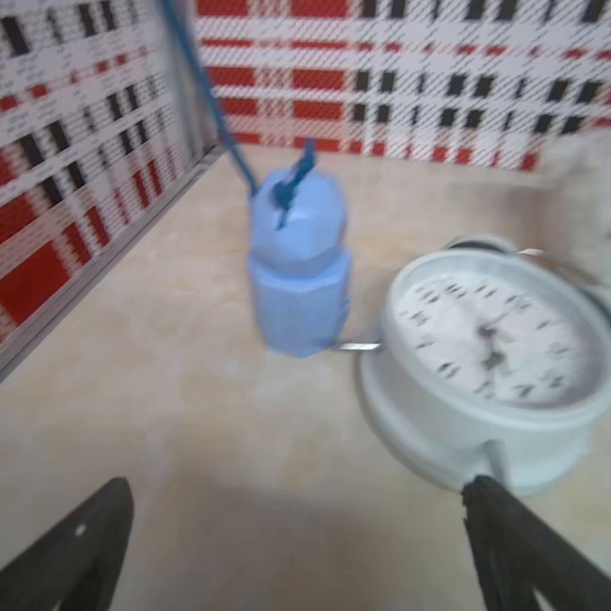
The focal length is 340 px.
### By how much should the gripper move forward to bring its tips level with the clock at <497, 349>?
2.7 inches

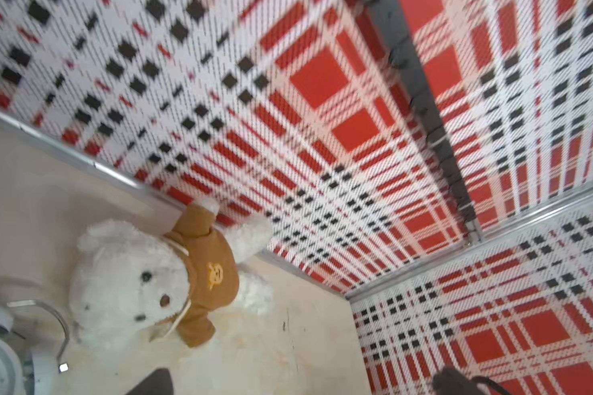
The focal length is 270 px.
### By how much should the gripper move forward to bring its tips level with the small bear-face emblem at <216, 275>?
10.6 inches

